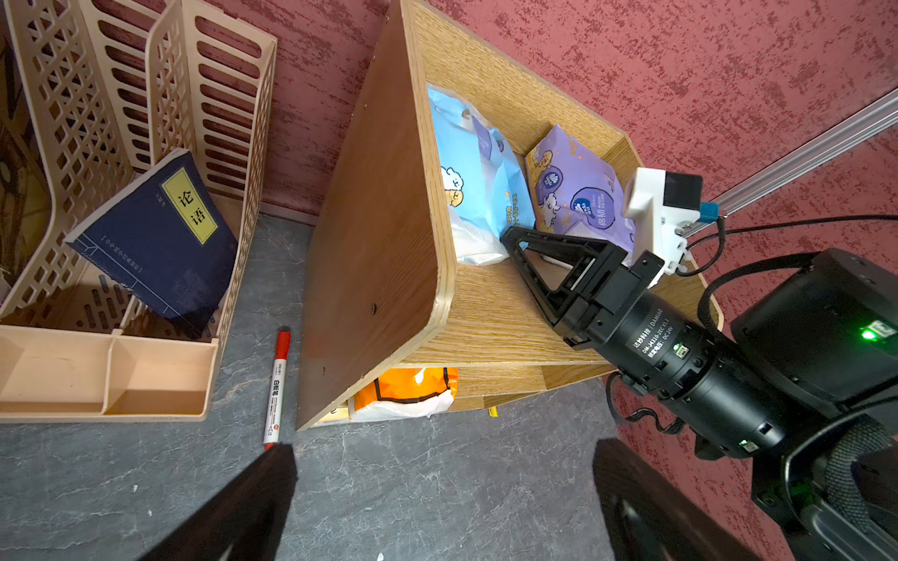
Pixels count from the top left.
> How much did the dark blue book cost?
The photo cannot show its price.
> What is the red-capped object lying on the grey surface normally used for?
It is a marker pen, normally used for writing or drawing.
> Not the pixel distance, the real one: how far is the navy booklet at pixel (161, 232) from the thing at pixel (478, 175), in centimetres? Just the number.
34.1
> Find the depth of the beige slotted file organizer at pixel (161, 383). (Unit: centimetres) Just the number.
37.3
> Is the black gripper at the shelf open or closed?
It is partly open.
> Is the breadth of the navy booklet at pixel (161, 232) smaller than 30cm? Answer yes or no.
yes
